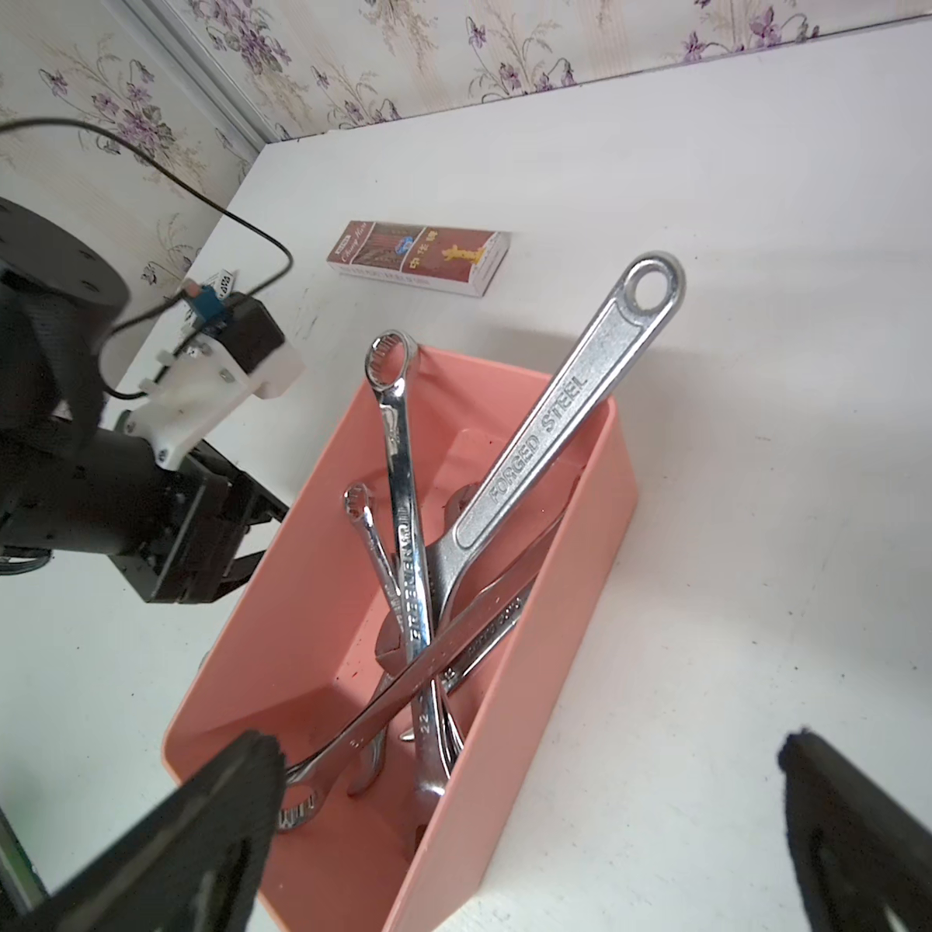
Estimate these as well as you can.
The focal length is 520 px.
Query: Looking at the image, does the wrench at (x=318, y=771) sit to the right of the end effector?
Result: No
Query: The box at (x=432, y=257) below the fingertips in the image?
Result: No
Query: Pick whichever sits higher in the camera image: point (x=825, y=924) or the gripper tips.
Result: The gripper tips
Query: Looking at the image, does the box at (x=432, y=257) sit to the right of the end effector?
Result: No
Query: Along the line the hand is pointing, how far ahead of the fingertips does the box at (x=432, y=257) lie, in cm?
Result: 40.0 cm
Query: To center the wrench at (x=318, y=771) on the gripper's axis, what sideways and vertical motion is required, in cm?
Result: Left: 9.9 cm, down: 15.6 cm
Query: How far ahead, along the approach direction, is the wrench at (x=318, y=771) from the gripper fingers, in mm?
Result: 106 mm
